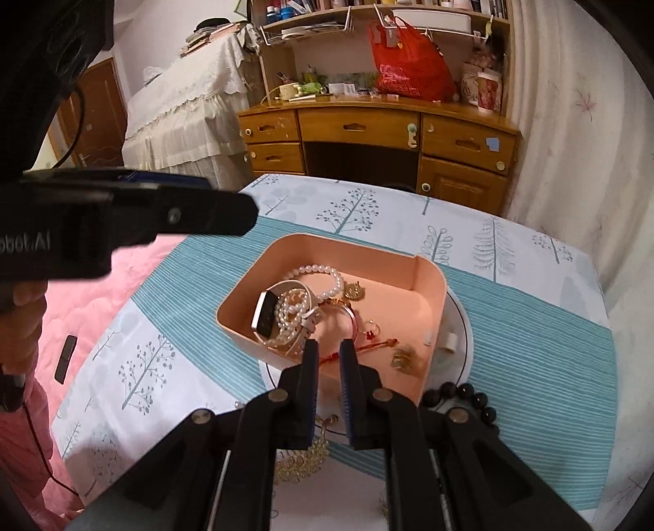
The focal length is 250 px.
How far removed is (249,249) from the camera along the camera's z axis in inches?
12.88

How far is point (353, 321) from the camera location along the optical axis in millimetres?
220

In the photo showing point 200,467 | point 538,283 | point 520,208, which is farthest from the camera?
point 520,208

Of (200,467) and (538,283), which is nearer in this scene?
(200,467)

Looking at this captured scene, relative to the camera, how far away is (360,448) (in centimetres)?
6.8

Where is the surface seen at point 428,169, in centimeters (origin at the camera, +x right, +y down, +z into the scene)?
(36.7, -40.8, 79.5)

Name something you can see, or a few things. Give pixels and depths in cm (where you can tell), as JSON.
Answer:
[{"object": "red string bracelet", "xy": [368, 346]}, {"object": "pearl bracelet", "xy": [322, 270]}, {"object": "pink tray", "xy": [428, 282], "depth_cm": 22.2}, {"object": "black bead bracelet", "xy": [470, 394]}, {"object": "gold necklace", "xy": [303, 462]}, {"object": "watch", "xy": [266, 313], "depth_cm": 22.7}]

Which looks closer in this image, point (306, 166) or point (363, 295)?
point (363, 295)

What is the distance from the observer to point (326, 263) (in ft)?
0.906

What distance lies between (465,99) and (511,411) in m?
1.226

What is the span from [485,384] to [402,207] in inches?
10.67

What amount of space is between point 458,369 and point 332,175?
1.218m

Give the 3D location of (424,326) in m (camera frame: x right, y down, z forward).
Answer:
(0.090, 0.042, 0.220)

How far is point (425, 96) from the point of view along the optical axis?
730mm

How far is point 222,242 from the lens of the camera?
0.348 m

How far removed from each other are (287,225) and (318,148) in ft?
2.841

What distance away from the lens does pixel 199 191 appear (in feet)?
0.254

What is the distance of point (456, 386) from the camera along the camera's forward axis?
0.556 ft
